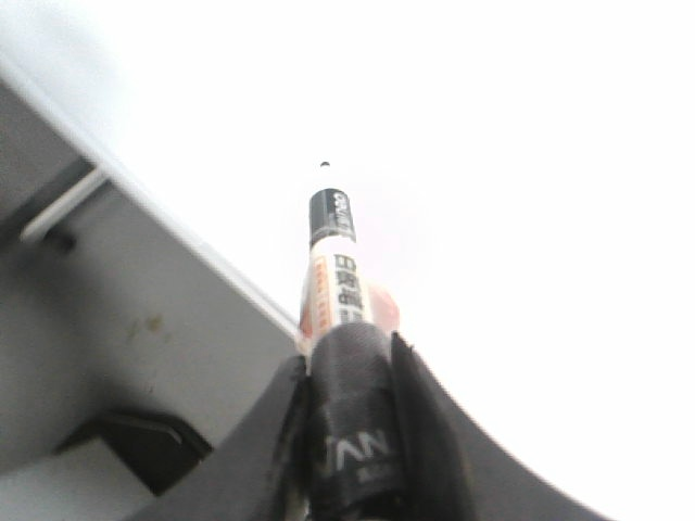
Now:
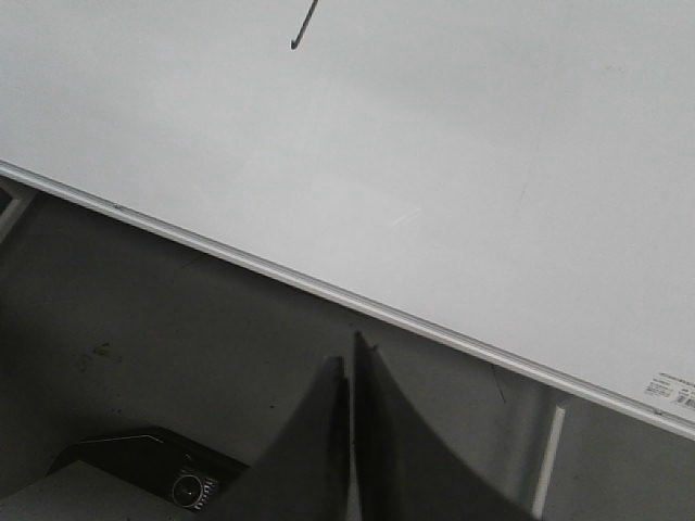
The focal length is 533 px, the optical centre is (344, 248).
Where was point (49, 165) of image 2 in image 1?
[147, 185]
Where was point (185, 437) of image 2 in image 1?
[203, 438]
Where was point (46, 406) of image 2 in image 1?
[86, 362]
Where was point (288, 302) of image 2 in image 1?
hidden
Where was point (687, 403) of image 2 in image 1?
out of view
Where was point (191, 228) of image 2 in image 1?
[268, 296]
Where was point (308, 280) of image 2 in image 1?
hidden
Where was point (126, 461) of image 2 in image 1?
[142, 451]
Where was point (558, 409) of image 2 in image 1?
out of view
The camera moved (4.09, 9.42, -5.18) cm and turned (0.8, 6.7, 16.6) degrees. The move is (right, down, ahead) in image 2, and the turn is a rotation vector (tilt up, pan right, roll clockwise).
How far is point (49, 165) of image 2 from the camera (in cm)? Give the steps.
Match in image 1: (147, 185)
Lens distortion: small
Corrected for the turn = (147, 185) rotated by (-0.8, -6.7, -16.6) degrees = (64, 261)
Disparity in y = 261 - 165 = 96 px
Pixels from centre = 261 - 248 = 13 px
Depth = (focal length · move down - pixels from centre · move ahead) / disparity = (533 · 9.42 - 13 · (-5.18)) / 96 = (5020.86 - (-67.34)) / 96 = 5088.2 / 96 = 53.0 cm
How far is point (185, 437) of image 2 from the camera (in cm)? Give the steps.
Match in image 1: (203, 438)
Lens distortion: small
Corrected for the turn = (203, 438) rotated by (-0.8, -6.7, -16.6) degrees = (199, 496)
Disparity in y = 496 - 437 = 59 px
Pixels from centre = 496 - 248 = 248 px
Depth = (focal length · move down - pixels from centre · move ahead) / disparity = (533 · 9.42 - 248 · (-5.18)) / 59 = (5020.86 - (-1284.64)) / 59 = 6305.5 / 59 = 106.9 cm
